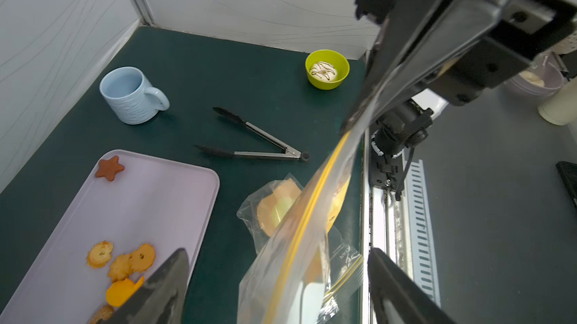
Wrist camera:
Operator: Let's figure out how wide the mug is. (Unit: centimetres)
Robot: 9.5 centimeters
